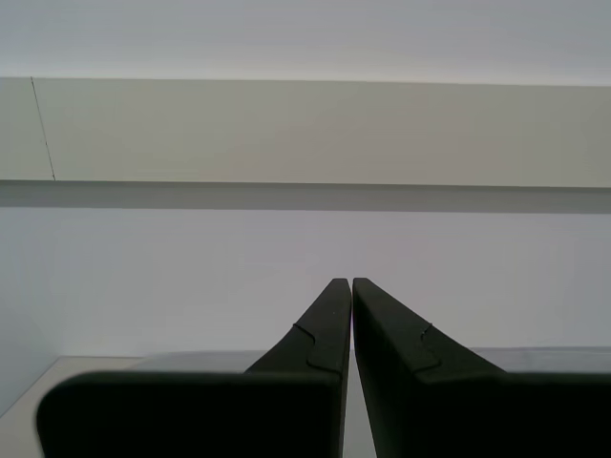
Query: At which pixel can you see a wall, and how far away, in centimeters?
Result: (305, 134), 42.6 centimetres
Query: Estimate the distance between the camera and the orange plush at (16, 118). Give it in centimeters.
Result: orange plush not found
